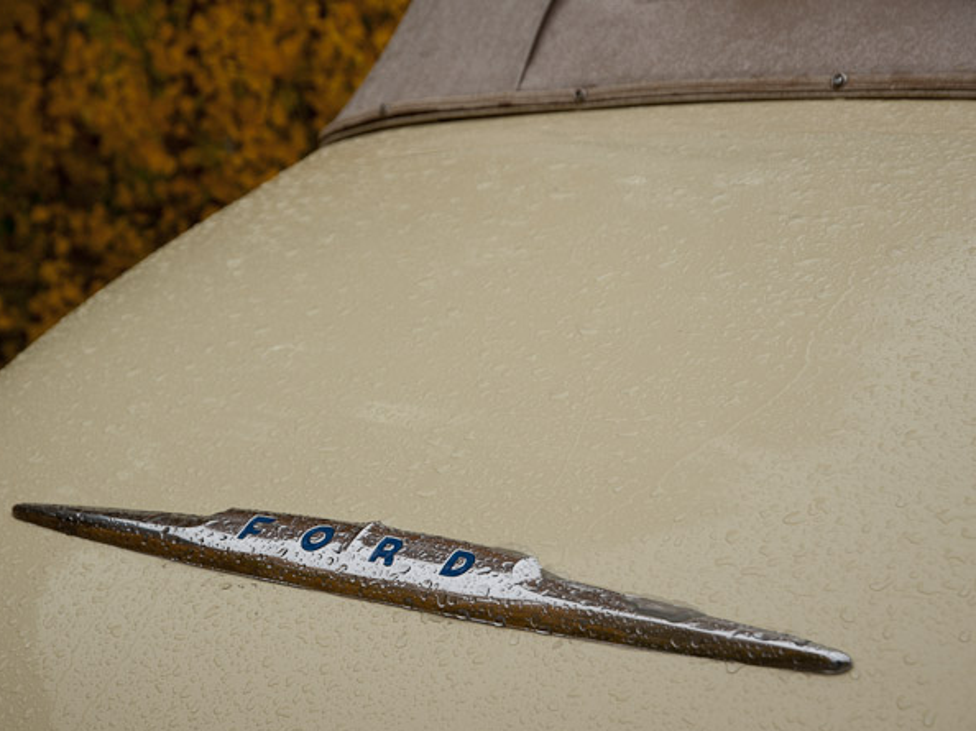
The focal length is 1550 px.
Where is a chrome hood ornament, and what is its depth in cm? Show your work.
Position in the image: (428, 582)
Endpoints: (20, 503), (848, 661)
Size in the image = √((848 − 20)² + (661 − 503)²) = 843 px
True size ≈ 46.0 cm
Distance from the camera = focal length × true size ÷ size in the image = 1550 × 46.0 ÷ 843 = 84.6 cm
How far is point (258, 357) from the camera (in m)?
1.06
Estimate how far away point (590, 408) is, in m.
0.92
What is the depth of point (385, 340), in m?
1.04
